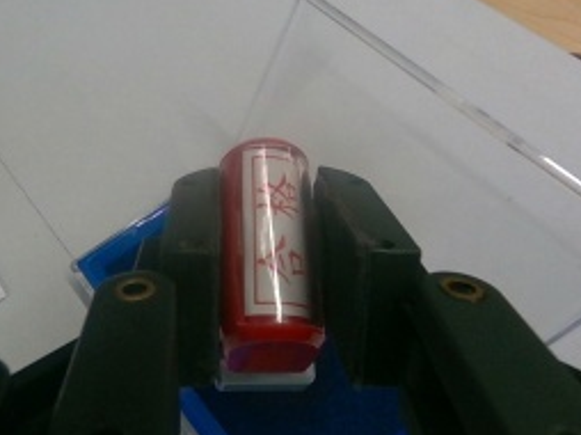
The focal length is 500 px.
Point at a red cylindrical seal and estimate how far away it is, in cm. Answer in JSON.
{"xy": [273, 335], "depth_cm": 8.4}
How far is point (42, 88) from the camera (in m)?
0.28
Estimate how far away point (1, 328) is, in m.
0.20
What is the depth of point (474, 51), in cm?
29.5
